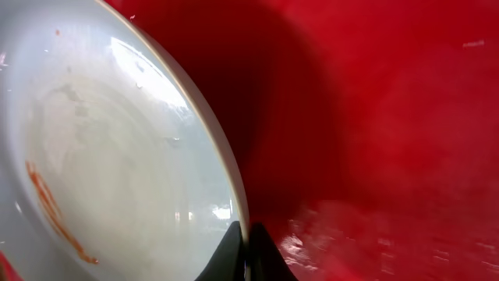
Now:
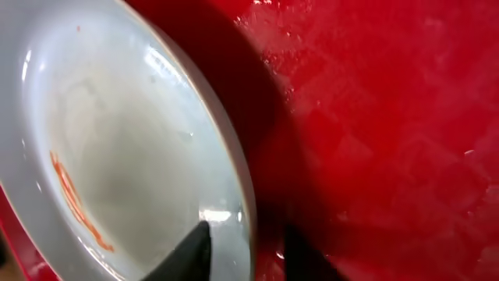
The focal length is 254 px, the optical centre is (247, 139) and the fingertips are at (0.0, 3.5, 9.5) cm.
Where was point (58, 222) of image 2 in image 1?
[40, 240]
